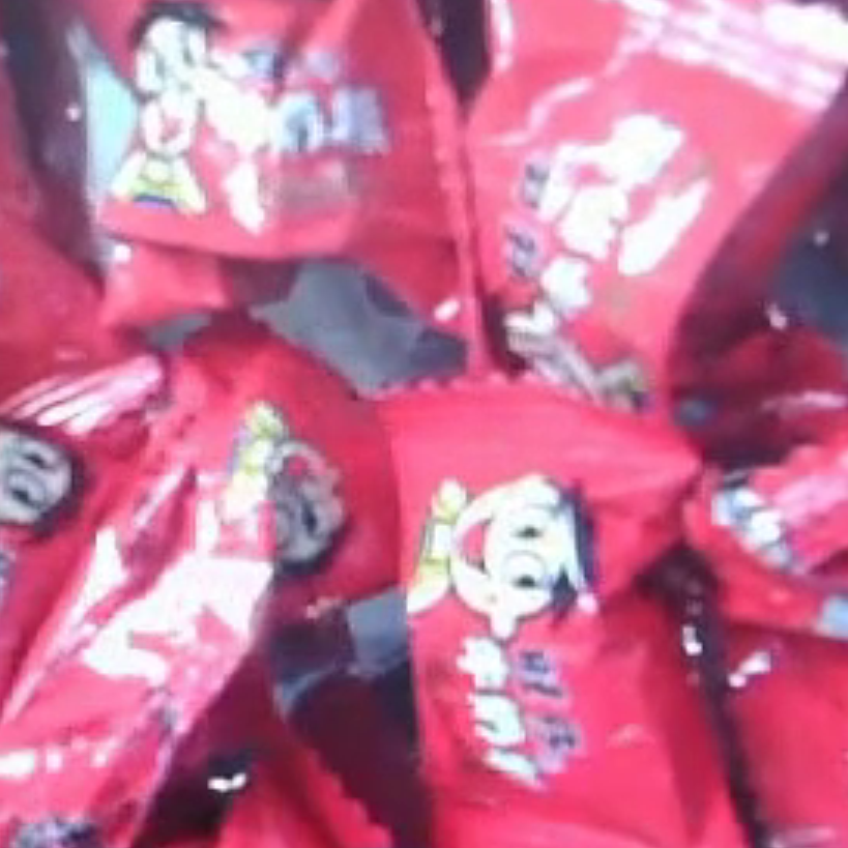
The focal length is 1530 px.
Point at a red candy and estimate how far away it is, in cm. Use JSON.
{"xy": [569, 747], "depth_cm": 11.2}
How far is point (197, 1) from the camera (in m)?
0.11
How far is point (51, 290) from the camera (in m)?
0.12
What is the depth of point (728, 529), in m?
0.10
